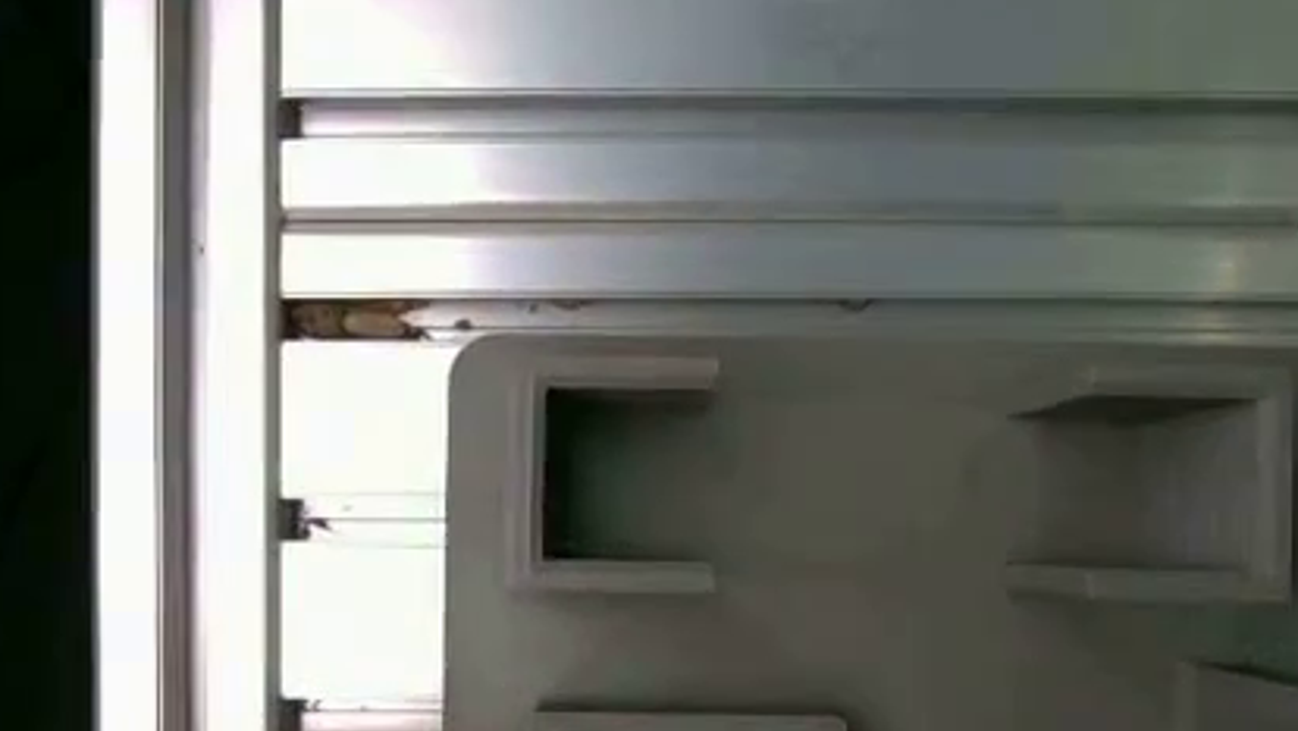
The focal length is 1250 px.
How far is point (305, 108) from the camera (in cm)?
24.8
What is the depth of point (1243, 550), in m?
0.20
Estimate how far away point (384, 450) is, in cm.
24.7
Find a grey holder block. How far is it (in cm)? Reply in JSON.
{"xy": [1158, 465], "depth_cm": 23.3}
